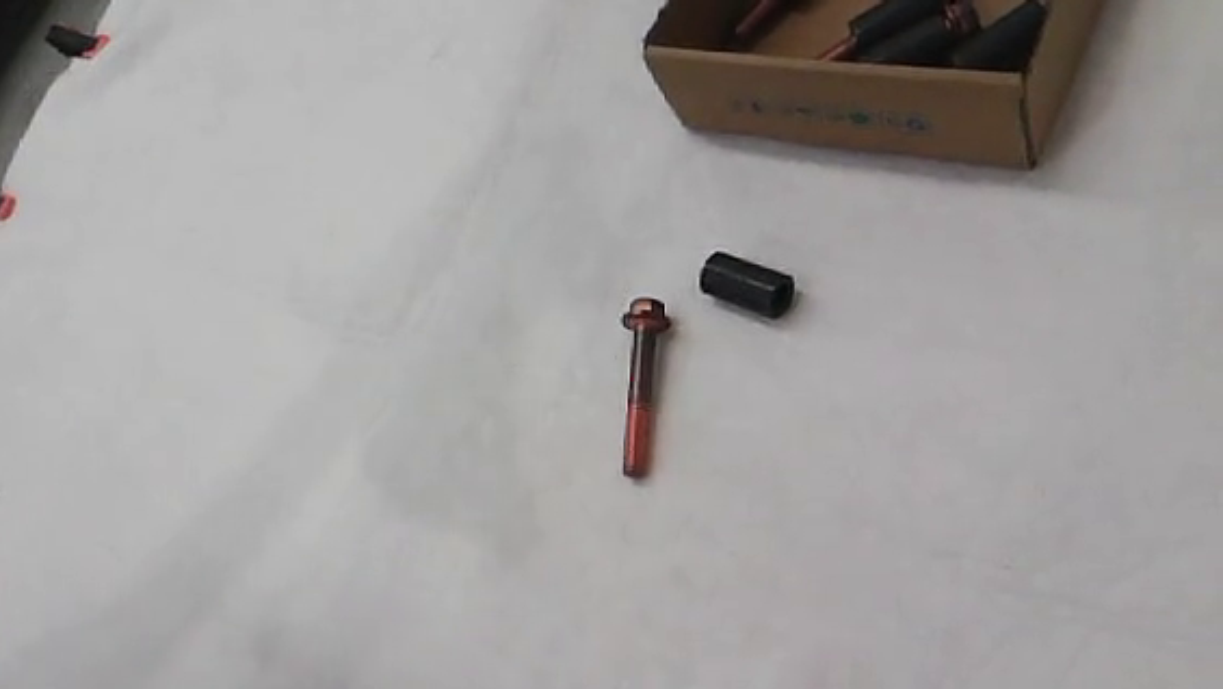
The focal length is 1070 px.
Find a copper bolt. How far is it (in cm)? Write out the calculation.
Pixel: (648, 319)
Edges: (646, 297), (646, 475)
Apparent size = 475 - 297 = 178 px
True size ~ 7.2 cm
Depth = focal length * true size / apparent size = 1070 * 7.2 / 178 = 43.3 cm
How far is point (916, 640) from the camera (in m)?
0.354
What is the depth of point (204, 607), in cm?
51.3
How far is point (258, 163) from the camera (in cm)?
61.1
